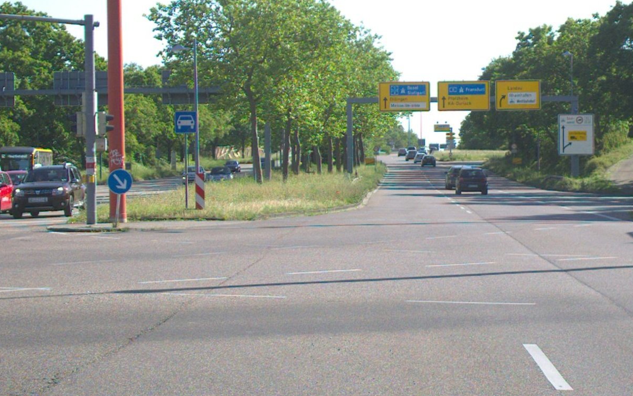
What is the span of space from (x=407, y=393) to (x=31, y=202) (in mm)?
43640

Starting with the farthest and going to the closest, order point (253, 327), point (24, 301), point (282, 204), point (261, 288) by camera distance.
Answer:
point (282, 204) → point (261, 288) → point (24, 301) → point (253, 327)

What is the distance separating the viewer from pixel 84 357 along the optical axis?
48.3ft

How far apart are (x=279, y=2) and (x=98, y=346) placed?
65.1 m

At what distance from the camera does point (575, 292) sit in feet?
70.1

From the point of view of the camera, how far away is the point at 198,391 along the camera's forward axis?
12481 mm

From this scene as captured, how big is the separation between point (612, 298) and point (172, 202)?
107 feet

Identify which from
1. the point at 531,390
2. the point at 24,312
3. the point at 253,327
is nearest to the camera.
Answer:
the point at 531,390

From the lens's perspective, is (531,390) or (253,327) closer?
(531,390)

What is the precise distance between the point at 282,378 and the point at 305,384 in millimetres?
307

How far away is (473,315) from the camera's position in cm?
1846

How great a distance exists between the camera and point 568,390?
1260 centimetres

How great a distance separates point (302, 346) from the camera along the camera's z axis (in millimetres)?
15510

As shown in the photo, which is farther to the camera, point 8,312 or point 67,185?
point 67,185

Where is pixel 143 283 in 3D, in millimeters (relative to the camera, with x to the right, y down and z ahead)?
(-2218, 1090, 23247)

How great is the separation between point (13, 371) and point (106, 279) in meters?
10.7

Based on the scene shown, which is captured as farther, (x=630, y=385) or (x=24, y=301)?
(x=24, y=301)

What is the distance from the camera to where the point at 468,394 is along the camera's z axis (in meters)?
12.4

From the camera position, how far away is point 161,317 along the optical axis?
18.3 metres

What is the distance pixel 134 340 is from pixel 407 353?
2619 mm

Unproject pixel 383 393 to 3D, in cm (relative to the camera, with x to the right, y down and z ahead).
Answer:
(46, 134, 1247)

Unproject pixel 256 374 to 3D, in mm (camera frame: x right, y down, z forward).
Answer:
(-440, 1293, 13375)

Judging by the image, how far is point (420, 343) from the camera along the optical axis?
15.6m
